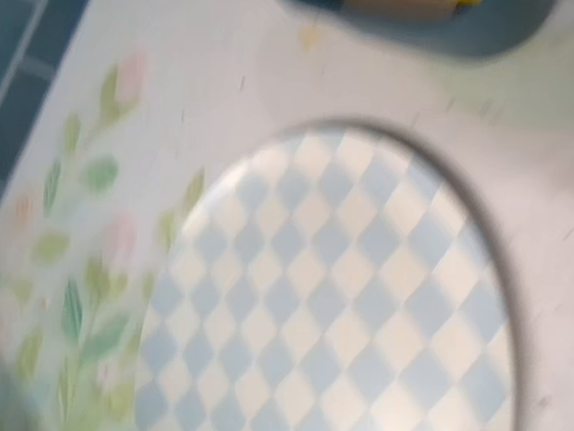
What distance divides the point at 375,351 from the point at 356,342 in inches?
0.49

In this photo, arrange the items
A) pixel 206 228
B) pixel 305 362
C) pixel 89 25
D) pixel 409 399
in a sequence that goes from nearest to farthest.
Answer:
pixel 409 399
pixel 305 362
pixel 206 228
pixel 89 25

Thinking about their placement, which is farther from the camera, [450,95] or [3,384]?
[3,384]

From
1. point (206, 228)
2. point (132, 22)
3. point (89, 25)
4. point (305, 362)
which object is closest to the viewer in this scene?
point (305, 362)

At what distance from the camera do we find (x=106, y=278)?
1.481 feet

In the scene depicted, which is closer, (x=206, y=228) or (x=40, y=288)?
(x=206, y=228)

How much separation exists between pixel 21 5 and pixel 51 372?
33.7 centimetres

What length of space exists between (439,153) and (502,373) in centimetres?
11.0

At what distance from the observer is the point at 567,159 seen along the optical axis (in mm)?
228

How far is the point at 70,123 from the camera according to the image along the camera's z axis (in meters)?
0.53

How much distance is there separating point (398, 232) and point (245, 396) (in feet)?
0.44

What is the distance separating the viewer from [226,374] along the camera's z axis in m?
0.35

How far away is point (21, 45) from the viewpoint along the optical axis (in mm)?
599

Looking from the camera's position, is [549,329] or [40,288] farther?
[40,288]

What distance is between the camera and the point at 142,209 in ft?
1.44

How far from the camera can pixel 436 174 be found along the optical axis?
0.27 meters

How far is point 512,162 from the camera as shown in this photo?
0.809 feet

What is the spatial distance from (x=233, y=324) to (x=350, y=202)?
0.11 metres

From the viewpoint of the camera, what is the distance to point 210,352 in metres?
0.36

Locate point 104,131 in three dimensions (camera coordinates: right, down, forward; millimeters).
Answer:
(-147, -70, 490)

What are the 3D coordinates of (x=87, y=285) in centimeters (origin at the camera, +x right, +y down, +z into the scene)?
(-14.7, 4.8, 46.5)

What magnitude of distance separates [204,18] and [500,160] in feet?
0.92

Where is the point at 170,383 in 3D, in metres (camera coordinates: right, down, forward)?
(-0.069, 0.100, 0.380)
